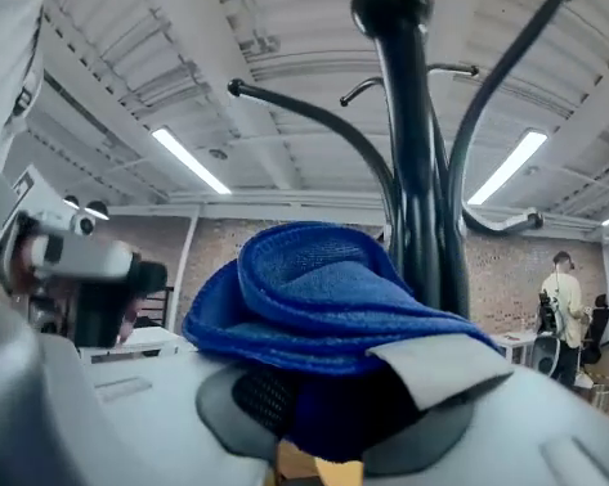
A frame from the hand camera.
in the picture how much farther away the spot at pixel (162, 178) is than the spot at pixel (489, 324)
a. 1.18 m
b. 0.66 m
a
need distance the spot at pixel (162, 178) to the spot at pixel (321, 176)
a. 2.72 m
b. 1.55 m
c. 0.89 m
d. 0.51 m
a
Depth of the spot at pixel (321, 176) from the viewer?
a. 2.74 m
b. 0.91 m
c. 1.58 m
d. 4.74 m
a
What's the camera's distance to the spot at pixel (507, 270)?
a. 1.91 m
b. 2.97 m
a
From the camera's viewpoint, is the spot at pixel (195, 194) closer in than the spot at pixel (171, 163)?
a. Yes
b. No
b
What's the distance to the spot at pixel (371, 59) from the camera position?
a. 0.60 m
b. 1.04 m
b
